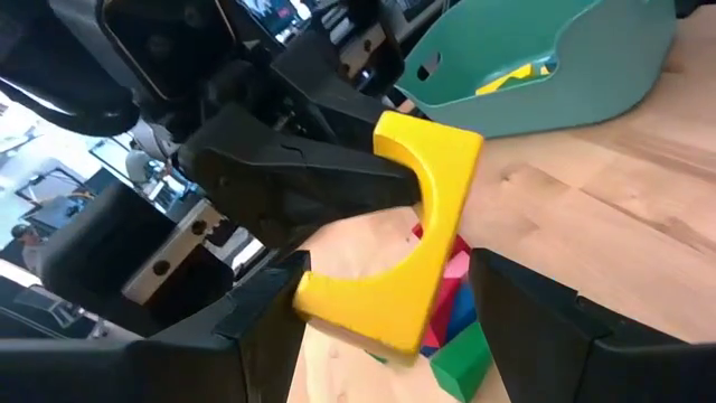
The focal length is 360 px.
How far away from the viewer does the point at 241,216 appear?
14.3 centimetres

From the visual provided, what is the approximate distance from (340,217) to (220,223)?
0.05 metres

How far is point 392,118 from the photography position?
0.11m

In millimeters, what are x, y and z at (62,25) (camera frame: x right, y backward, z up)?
(-132, -159, 80)

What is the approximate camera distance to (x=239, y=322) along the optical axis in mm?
64

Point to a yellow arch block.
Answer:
[405, 233]

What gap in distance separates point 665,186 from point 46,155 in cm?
496.1

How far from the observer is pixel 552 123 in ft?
1.25

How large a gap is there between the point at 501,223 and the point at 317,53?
0.27 meters

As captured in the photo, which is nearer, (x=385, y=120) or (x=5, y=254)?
(x=385, y=120)

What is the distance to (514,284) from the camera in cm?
7.8

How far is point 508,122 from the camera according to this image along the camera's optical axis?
0.41 metres

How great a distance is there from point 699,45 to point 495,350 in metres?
0.41

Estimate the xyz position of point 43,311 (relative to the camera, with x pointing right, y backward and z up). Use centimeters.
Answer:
(-325.8, -367.3, -109.3)

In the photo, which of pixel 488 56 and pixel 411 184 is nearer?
pixel 411 184

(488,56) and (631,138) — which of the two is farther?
(488,56)

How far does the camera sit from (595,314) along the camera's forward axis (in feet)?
0.21

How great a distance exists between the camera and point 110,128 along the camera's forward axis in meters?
0.19
